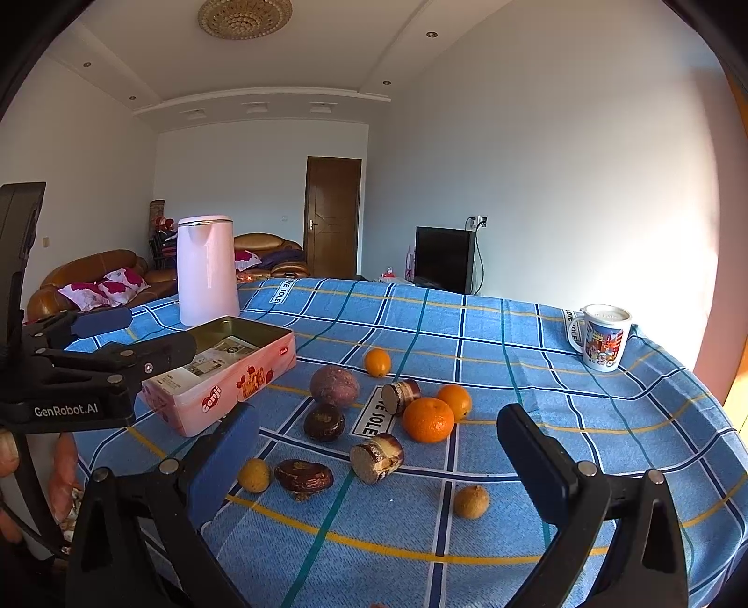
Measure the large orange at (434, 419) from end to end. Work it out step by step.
Actual span ≈ 4.7 cm
Endpoints: (401, 419), (454, 419)
Span in pixels = 454 − 401 = 53 px
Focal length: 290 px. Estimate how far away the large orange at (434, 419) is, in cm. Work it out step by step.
Distance = focal length × actual span / span in pixels = 290 × 4.7 / 53 = 25.7 cm
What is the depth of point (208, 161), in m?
3.37
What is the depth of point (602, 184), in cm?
86.5
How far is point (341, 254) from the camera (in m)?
4.65
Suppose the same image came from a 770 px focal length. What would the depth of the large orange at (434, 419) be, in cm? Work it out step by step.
Distance = focal length × actual span / span in pixels = 770 × 4.7 / 53 = 68.3 cm
